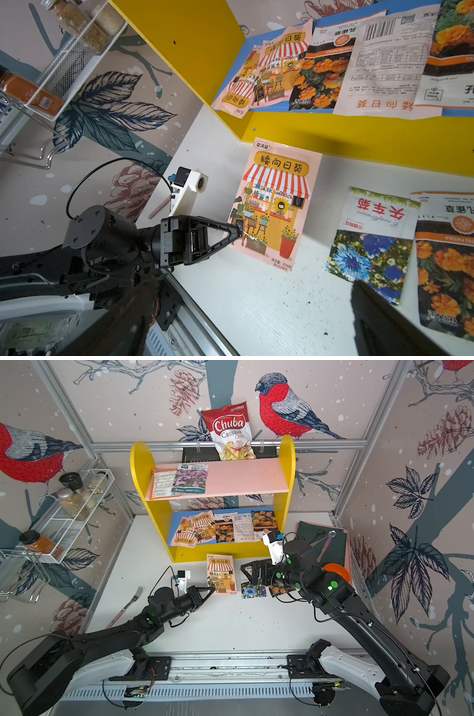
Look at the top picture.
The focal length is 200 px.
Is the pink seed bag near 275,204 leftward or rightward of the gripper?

right

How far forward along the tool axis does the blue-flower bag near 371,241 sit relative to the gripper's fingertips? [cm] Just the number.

18.6

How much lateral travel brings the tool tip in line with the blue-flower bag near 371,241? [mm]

195 right

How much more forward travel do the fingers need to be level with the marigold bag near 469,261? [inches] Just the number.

5.0

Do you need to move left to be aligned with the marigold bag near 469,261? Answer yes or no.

No

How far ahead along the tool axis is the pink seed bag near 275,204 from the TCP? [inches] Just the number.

7.6

